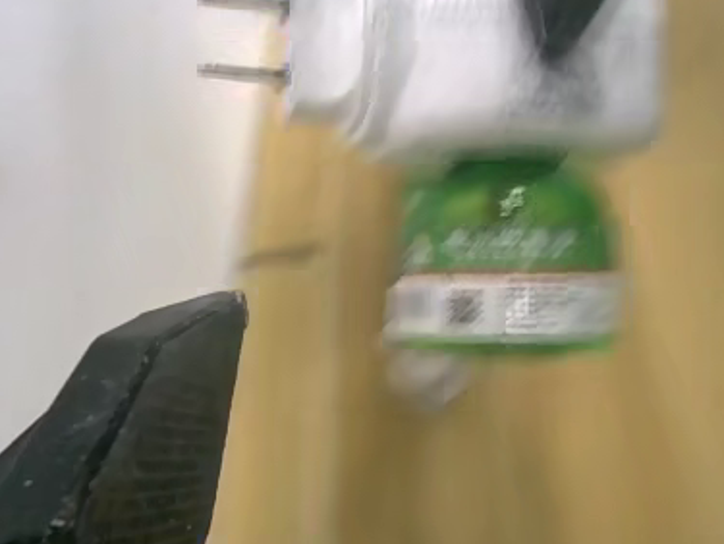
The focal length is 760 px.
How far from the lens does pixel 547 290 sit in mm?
121

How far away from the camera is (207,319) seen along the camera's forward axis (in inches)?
3.49

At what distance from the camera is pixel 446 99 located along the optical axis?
0.127 metres

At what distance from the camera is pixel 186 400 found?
8.0 centimetres

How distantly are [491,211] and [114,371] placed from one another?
73mm

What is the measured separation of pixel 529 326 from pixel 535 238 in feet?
0.050

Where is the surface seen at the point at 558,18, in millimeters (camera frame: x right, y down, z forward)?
(30, -39, 114)

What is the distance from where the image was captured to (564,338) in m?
0.120

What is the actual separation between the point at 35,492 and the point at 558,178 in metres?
0.097

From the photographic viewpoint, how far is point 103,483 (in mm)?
64

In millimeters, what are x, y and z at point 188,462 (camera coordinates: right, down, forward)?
(-18, 20, 80)

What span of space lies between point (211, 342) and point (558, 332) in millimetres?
58

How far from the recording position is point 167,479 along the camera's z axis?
0.075 meters

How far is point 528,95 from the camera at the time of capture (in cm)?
12.4

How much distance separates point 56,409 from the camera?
0.070 m

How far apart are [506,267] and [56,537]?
0.082 metres

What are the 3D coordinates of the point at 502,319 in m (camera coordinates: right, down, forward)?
(0.023, 0.008, 0.121)
